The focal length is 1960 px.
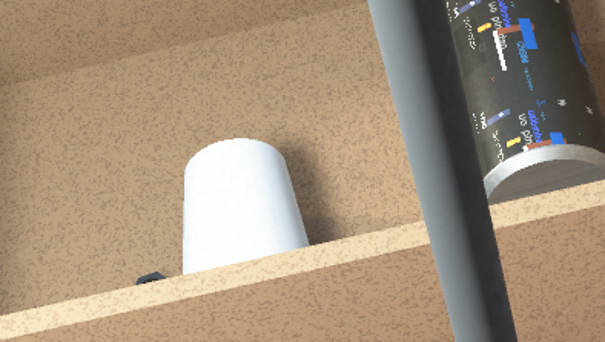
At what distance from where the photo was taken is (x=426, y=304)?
71.8 centimetres

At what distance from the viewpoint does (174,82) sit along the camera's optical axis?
99.8 cm

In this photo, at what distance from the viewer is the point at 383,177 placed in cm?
93.1

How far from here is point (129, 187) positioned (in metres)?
0.96

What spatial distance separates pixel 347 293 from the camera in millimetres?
707

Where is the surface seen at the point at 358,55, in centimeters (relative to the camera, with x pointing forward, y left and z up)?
(98.3, -2.8, 5.8)

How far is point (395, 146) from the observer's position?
0.94 m

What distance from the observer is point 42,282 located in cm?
93.3

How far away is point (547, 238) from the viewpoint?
697 millimetres

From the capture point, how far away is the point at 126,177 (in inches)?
37.96
